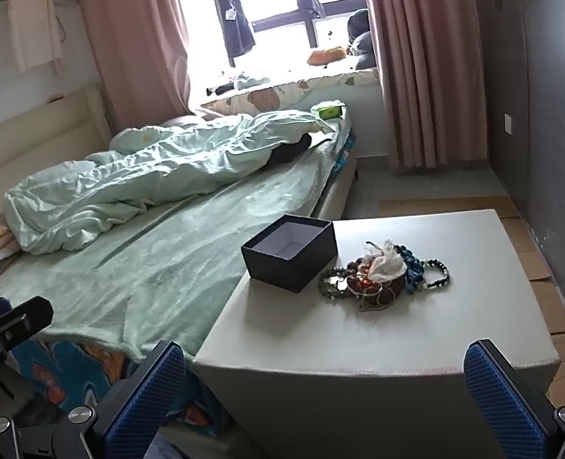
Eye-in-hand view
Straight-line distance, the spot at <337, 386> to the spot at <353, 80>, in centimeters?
182.8
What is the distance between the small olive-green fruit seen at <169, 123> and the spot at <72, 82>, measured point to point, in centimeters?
not in this picture
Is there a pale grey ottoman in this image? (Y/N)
Y
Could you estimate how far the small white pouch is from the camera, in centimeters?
42.2
